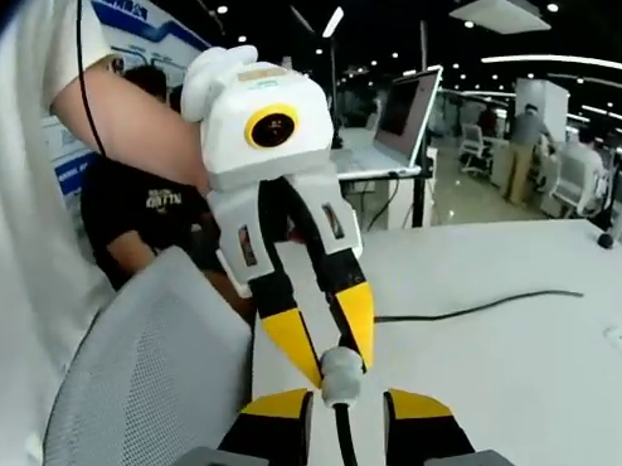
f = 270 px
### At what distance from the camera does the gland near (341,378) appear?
122mm

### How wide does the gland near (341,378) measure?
21mm

